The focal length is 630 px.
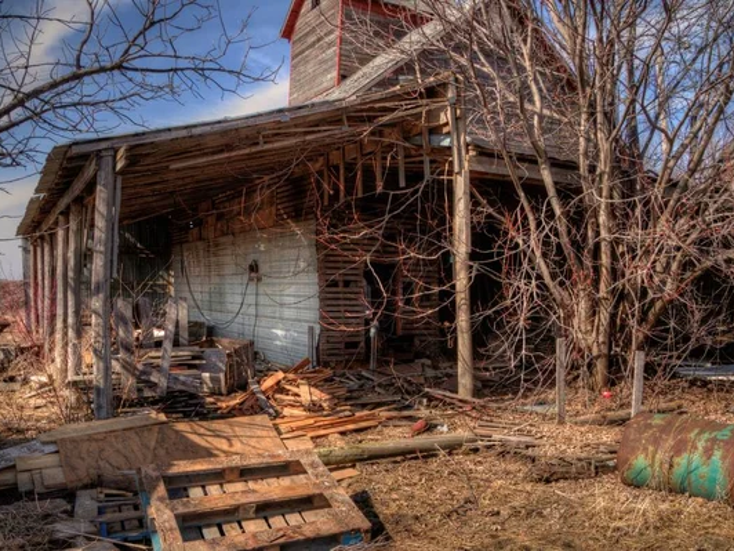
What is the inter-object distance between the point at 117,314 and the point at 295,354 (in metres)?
5.55

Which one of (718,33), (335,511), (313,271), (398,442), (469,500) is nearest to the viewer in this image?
(335,511)

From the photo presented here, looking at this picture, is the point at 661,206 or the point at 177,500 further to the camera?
the point at 661,206

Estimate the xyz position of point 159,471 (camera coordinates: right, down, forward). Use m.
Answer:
(-1.91, 1.80, 5.86)

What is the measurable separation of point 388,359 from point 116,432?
7.27 meters

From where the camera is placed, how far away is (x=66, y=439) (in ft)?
21.9

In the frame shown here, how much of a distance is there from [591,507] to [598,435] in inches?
87.3

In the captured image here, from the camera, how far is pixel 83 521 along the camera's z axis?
17.8 ft

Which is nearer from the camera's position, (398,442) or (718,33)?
(398,442)

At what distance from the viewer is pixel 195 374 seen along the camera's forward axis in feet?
33.6

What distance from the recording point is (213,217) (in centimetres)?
1723

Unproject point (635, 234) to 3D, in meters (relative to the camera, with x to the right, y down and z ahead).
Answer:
(3.77, -0.58, 8.77)

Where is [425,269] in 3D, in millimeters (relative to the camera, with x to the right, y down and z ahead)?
(1323, -124, 14197)

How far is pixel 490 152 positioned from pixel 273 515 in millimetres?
7992

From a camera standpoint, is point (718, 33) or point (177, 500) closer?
point (177, 500)

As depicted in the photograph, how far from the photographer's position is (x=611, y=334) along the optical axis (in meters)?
10.1

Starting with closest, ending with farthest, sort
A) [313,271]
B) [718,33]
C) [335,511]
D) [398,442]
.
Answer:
[335,511]
[398,442]
[718,33]
[313,271]

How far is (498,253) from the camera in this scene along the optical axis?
16741 millimetres

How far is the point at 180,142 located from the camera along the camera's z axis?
8.58m

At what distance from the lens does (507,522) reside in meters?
5.64

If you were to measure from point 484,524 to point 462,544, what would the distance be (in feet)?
1.69

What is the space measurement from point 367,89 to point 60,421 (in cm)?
786

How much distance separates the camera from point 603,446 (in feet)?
24.1
